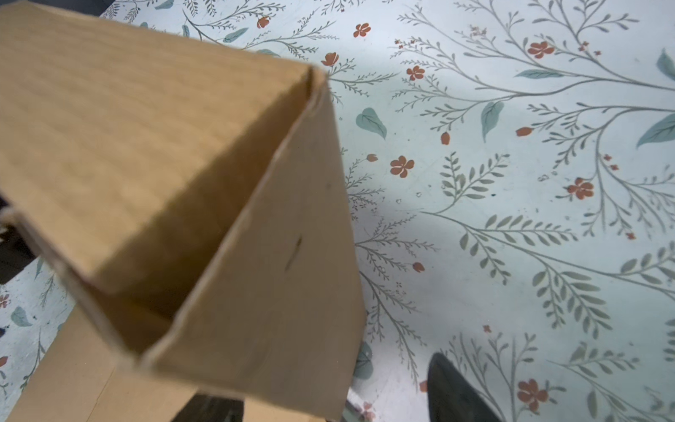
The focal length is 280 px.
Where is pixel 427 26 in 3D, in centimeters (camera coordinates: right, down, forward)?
(7.9, -15.1, 24.5)

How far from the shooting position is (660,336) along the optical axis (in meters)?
0.141

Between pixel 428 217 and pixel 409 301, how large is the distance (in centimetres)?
5.3

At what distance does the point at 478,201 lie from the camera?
0.608ft

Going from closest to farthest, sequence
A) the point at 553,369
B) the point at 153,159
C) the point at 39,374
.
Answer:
1. the point at 153,159
2. the point at 553,369
3. the point at 39,374

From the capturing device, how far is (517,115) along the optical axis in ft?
0.649

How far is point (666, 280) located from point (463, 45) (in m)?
0.191

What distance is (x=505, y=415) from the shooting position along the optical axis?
14.7 centimetres

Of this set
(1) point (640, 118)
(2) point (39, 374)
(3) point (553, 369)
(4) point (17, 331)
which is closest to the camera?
(3) point (553, 369)

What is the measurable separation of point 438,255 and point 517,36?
6.90 inches

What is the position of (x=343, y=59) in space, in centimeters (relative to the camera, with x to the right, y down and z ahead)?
(0.5, -13.0, 25.8)

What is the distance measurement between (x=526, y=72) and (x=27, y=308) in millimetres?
456

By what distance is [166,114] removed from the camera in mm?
48

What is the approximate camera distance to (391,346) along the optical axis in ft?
0.560

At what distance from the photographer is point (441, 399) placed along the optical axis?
0.268 feet

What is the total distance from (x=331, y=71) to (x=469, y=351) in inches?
9.00

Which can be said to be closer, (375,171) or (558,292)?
(558,292)

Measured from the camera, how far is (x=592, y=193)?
0.556ft

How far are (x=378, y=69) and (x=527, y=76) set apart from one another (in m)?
0.112

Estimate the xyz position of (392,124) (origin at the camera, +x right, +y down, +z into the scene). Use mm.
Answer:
(43, -63, 222)

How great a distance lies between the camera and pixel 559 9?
0.217 meters

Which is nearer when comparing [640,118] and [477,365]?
[477,365]

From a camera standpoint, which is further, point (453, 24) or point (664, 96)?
point (453, 24)
